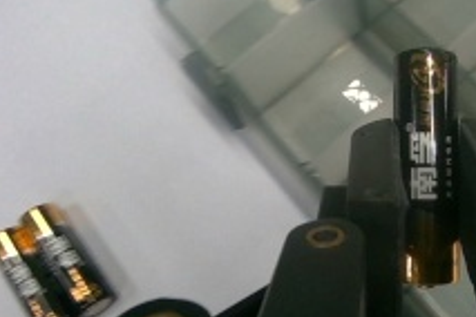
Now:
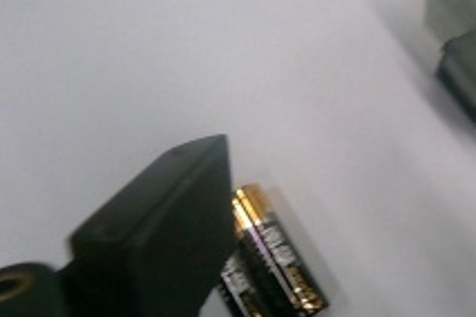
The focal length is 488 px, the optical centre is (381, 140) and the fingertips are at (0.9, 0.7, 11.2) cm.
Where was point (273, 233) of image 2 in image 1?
[61, 242]
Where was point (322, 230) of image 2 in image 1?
[114, 233]
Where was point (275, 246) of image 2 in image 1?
[61, 252]
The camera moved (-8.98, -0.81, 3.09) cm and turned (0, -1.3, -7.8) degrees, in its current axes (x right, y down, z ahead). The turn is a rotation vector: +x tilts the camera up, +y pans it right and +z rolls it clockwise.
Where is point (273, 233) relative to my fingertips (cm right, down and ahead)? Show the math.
In image 1: (61, 242)
Lens distortion: small
Corrected for the turn = (61, 242) rotated by (0, 1.3, 7.8) degrees = (66, 198)
Disparity in x = 66 - 273 = -207 px
Pixels from centre = 66 - 381 = -315 px
Depth = (focal length * move right - pixels from centre * move ahead) / disparity = (488 * (-8.98) - (-315) * 3.09) / (-207) = (-4382.24 - (-973.35)) / (-207) = -3408.89 / (-207) = 16.5 cm
Right of the camera = (x - centre x) * depth / focal length = (273 - 381) * 16.5 / 488 = -3.7 cm
Down from the camera = (y - centre y) * depth / focal length = (233 - 140) * 16.5 / 488 = 3.1 cm
Offset = (right, down, depth) - fingertips = (-3.7, 3.1, 16.5) - (0.9, 0.7, 11.2) = (-4.6, 2.4, 5.3) cm
Is that point where the fingertips would close? no
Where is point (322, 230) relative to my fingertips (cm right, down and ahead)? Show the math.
In image 1: (114, 233)
Lens distortion: small
Corrected for the turn = (114, 233) rotated by (0, 1.3, 7.8) degrees = (118, 196)
Disparity in x = 118 - 322 = -204 px
Pixels from centre = 118 - 381 = -263 px
Depth = (focal length * move right - pixels from centre * move ahead) / disparity = (488 * (-8.98) - (-263) * 3.09) / (-204) = (-4382.24 - (-812.67)) / (-204) = -3569.57 / (-204) = 17.5 cm
Right of the camera = (x - centre x) * depth / focal length = (322 - 381) * 17.5 / 488 = -2.1 cm
Down from the camera = (y - centre y) * depth / focal length = (230 - 140) * 17.5 / 488 = 3.2 cm
Offset = (right, down, depth) - fingertips = (-2.1, 3.2, 17.5) - (0.9, 0.7, 11.2) = (-3.0, 2.5, 6.3) cm
Is that point where the fingertips would close? no
